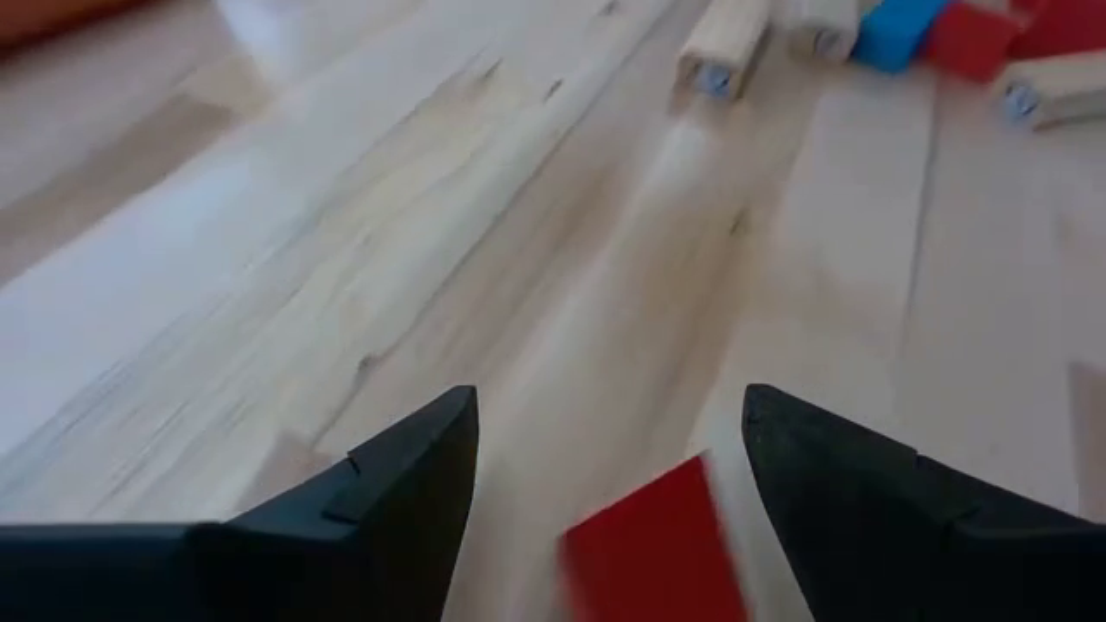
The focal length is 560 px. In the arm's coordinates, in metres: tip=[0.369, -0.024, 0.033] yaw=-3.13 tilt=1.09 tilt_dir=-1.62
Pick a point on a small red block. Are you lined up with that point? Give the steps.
Small red block: at (657, 545)
Going straight down, the gripper lands at: (589, 474)
Gap right in the picture ~ 0.012 m
Gap up in the picture ~ -0.018 m
Picture right, in the arm's axes = (cos(yaw), sin(yaw)) = (cos(-3.13), sin(-3.13)) = (-1.000, -0.012)
Picture up, in the arm's axes = (-sin(yaw), cos(yaw)) = (0.012, -1.000)
Move = gap right * picture right + gap up * picture up = 0.012 * (-1.000, -0.012) + (-0.018) * (0.012, -1.000) = (-0.012, 0.018) m
Target = tip + move = (0.369, -0.024) + (-0.012, 0.018) = (0.357, -0.006) m
Length of the move = sqrt((-0.012)**2 + 0.018**2) = 0.022 m
Lined up (within 0.02 m)? 0.022 >= 0.02, so no
